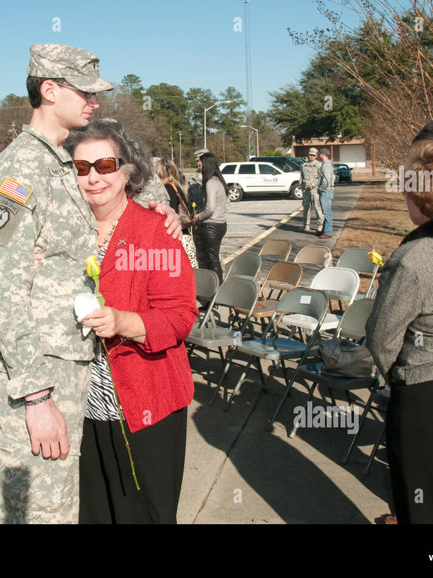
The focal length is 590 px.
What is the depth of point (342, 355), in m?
4.125
